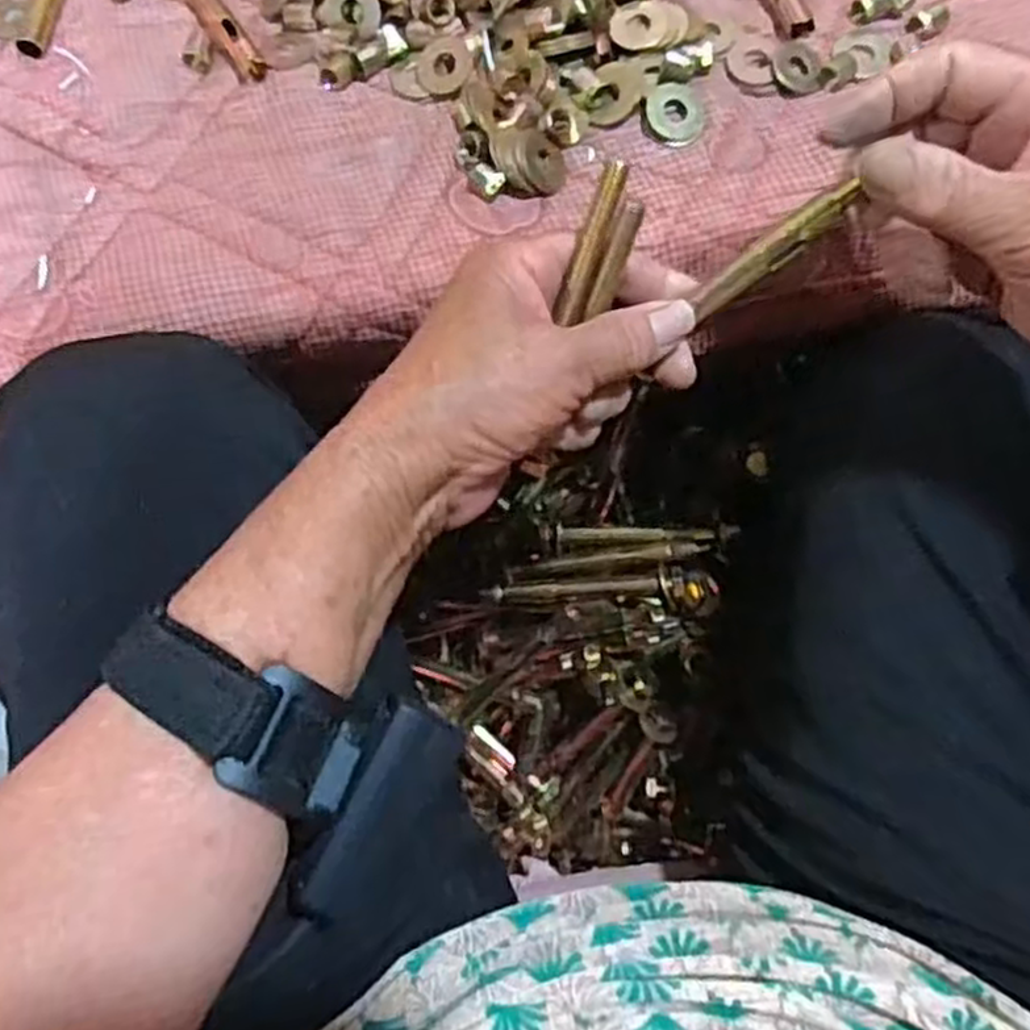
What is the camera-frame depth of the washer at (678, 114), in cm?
39.2
